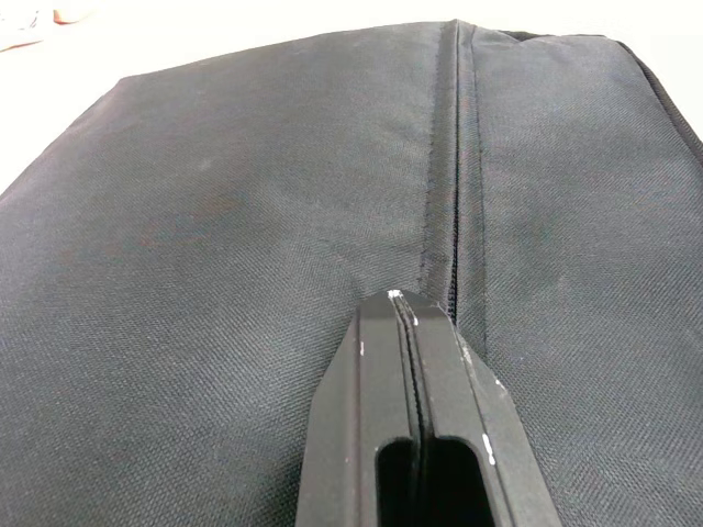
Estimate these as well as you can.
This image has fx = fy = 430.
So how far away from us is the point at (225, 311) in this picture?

9.7 centimetres

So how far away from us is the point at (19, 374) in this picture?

9.4 centimetres

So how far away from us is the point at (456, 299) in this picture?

9.9 centimetres

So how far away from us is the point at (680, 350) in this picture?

8.7 centimetres

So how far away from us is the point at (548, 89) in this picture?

15.6 centimetres

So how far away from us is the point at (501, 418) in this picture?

6.0 centimetres

